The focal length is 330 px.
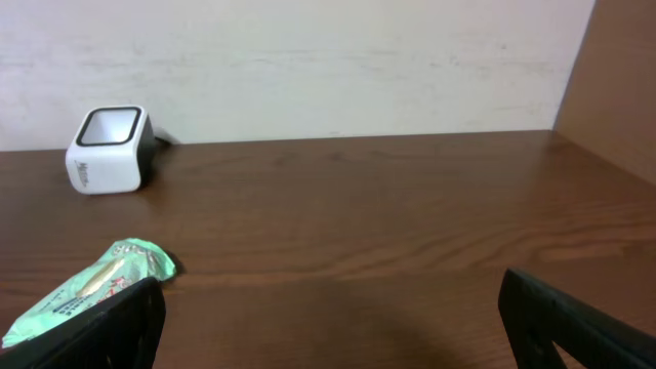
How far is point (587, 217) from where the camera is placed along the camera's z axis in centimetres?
41.5

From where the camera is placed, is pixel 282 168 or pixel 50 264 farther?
pixel 282 168

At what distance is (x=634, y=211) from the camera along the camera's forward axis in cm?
42.7

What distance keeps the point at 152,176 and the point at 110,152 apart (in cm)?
7.6

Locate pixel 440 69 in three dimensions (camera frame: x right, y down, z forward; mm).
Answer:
(199, -196, 571)

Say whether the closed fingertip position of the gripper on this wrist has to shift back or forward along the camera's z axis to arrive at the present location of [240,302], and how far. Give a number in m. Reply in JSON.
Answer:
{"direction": "forward", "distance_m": 0.204}

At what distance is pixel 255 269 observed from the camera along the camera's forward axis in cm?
33.5

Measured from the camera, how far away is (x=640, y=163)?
0.500 m

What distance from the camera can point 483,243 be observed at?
0.371m

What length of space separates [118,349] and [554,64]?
2.394ft

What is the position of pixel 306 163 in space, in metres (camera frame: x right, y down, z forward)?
(-0.029, -0.031, 0.533)

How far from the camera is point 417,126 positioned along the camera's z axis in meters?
0.620

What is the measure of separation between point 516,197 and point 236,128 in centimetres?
45.4

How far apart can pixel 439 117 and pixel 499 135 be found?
13.2 cm

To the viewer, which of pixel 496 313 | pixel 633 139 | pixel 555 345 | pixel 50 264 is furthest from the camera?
pixel 633 139

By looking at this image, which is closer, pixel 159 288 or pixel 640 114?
pixel 159 288

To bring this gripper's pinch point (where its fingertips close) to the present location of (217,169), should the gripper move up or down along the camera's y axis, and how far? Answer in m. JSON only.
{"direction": "up", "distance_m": 0.055}

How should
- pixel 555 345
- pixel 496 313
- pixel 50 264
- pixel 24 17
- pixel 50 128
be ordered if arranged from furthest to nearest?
pixel 50 128 > pixel 24 17 > pixel 50 264 > pixel 496 313 > pixel 555 345

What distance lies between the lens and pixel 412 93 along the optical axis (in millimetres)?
588

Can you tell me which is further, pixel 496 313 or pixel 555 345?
pixel 496 313

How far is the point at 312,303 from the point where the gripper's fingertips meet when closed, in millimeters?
218

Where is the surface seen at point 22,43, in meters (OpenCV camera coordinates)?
(-0.448, -0.206, 0.488)

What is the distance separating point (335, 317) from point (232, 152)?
14.34 inches

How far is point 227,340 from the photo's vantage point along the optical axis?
0.267 metres

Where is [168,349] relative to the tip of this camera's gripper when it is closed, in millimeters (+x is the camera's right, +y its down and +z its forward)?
(-123, 96, 166)

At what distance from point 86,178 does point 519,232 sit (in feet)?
1.798

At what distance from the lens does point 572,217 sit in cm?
41.5
